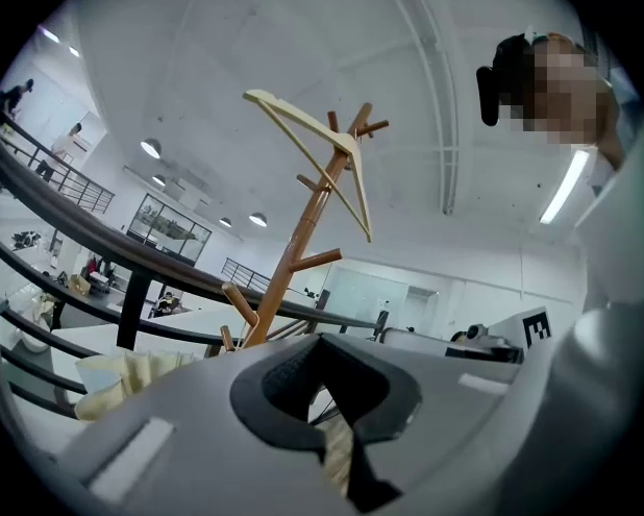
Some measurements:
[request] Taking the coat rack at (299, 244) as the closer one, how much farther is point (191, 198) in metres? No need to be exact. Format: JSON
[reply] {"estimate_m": 3.9}
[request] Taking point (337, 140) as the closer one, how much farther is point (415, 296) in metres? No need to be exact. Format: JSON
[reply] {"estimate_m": 4.1}
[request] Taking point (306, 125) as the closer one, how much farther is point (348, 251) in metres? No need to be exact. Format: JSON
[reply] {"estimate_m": 3.3}
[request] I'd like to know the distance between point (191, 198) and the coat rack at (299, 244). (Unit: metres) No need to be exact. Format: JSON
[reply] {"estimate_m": 6.2}
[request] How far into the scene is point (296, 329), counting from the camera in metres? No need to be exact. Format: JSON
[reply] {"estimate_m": 3.1}
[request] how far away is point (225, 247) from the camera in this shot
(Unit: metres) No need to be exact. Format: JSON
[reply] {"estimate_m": 6.3}
